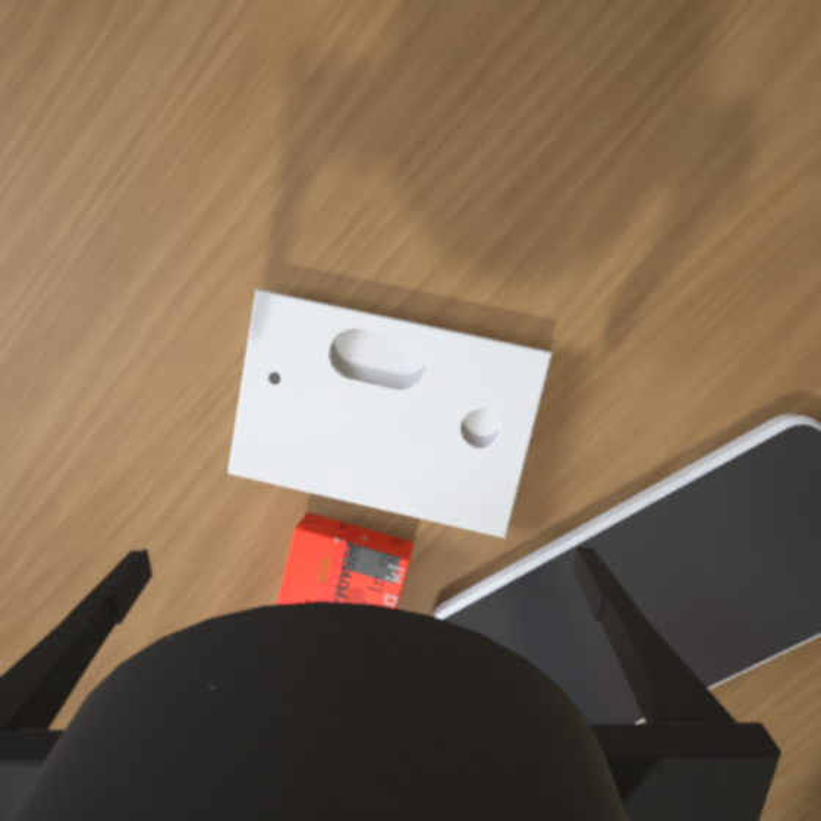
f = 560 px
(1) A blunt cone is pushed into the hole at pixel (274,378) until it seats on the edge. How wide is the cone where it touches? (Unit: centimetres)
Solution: 0.4
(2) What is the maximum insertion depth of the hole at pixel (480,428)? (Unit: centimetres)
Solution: 0.3
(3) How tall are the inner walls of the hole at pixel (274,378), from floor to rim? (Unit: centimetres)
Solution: 0.4
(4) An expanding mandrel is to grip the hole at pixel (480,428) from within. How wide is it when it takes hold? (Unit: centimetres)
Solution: 1.3
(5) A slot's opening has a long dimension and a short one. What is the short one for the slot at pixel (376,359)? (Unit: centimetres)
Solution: 1.7
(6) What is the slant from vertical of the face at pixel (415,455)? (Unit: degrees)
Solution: 90
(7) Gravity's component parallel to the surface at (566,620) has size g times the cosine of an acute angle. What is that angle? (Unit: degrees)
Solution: 90
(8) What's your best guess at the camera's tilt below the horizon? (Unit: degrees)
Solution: 79
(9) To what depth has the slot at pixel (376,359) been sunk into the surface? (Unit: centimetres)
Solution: 0.4
